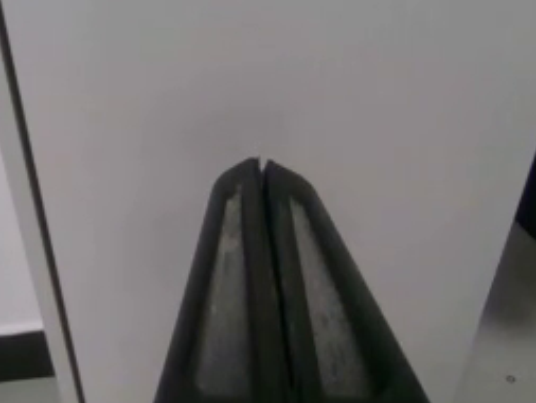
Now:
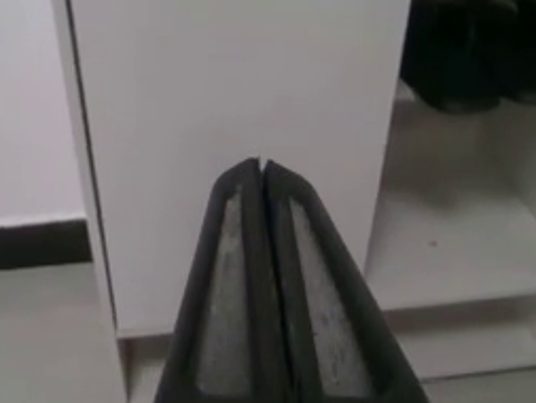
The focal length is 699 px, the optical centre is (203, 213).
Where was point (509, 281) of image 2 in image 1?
out of view
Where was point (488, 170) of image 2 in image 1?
out of view
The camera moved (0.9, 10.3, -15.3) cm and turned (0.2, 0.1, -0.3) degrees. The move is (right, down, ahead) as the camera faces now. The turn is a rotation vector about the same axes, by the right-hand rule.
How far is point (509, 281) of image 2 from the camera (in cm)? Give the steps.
In image 1: out of view, so can't triangulate
Estimated depth ≈ 65.5 cm
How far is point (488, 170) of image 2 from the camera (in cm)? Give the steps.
In image 1: out of view, so can't triangulate
Estimated depth ≈ 77.3 cm
